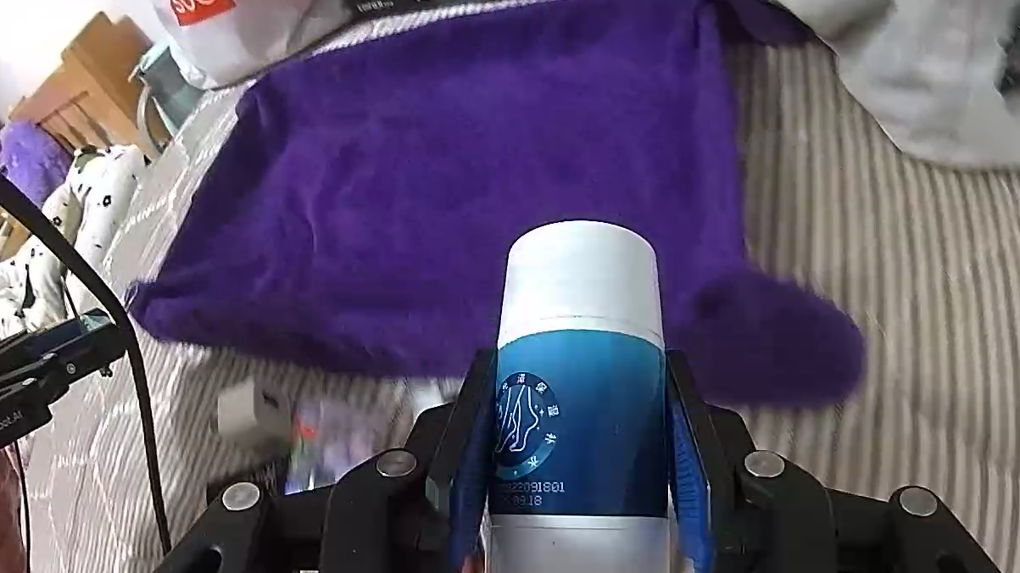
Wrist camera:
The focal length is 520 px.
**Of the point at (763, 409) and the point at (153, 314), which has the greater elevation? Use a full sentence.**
Of the point at (763, 409) and the point at (153, 314), the point at (153, 314) is higher.

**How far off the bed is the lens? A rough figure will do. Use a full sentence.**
The camera is 191 millimetres above the bed.

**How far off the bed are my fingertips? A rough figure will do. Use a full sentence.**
The tool tip's height over the bed is 66 millimetres.

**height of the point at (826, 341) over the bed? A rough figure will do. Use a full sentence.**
Relative to the bed, the height of the point at (826, 341) is 18 millimetres.

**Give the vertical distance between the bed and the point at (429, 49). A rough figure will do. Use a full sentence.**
Relative to the bed, the height of the point at (429, 49) is 26 millimetres.

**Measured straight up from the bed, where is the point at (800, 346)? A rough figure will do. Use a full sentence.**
Measured up from the bed, the point at (800, 346) is at 22 millimetres.

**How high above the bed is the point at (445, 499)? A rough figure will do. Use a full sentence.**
The point at (445, 499) is 116 millimetres above the bed.

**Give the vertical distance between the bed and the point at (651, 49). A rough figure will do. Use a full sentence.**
Measured up from the bed, the point at (651, 49) is at 16 millimetres.

